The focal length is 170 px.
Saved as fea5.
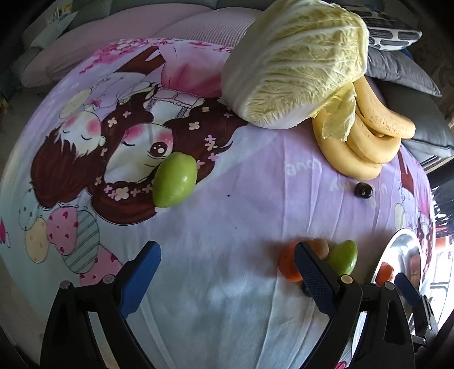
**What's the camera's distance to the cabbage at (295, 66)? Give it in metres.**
Around 0.091 m.

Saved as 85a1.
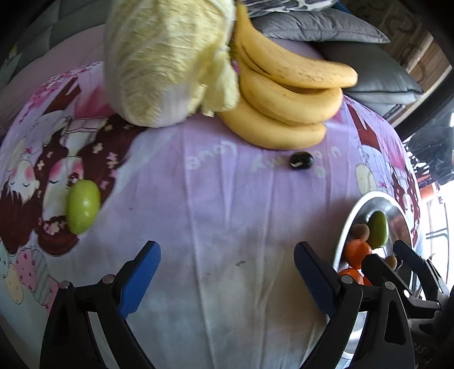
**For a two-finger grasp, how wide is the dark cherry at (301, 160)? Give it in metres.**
Around 0.020 m.

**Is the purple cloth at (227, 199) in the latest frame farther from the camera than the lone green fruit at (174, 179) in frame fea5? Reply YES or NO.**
YES.

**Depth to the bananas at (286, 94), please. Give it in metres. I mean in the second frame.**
Around 0.144 m.

